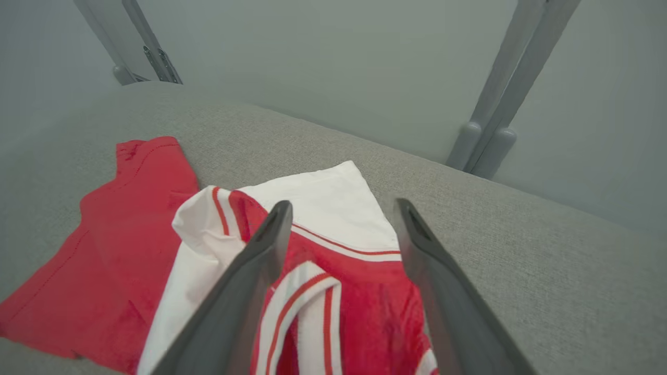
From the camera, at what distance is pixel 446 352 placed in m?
0.061

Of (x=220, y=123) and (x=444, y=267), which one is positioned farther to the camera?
(x=220, y=123)

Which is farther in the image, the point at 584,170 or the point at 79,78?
the point at 79,78

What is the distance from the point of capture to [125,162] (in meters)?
0.280

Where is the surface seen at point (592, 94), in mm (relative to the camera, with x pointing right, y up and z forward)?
(396, 142, 373)

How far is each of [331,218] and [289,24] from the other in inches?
19.32

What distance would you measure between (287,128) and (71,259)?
0.251 metres

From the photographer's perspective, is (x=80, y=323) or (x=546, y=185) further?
(x=546, y=185)

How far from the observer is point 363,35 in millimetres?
483

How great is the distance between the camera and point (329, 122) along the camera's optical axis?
68.5cm

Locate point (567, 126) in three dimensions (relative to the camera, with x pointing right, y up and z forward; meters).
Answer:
(0.401, 0.103, 0.424)

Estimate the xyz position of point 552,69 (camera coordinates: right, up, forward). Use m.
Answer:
(0.338, 0.182, 0.380)

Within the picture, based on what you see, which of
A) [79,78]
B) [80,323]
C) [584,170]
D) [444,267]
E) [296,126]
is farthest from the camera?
[79,78]

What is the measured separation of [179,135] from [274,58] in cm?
38.8

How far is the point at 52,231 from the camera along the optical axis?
0.792 feet

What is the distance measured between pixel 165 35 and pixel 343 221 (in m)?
0.863

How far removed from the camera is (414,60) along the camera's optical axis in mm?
472

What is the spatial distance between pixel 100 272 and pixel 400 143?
0.577 meters

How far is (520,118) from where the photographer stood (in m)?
0.457

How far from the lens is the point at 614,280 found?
196mm

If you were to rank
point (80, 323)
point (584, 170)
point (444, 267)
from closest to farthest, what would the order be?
point (444, 267)
point (80, 323)
point (584, 170)

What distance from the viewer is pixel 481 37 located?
0.396 meters

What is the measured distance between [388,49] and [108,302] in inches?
20.90
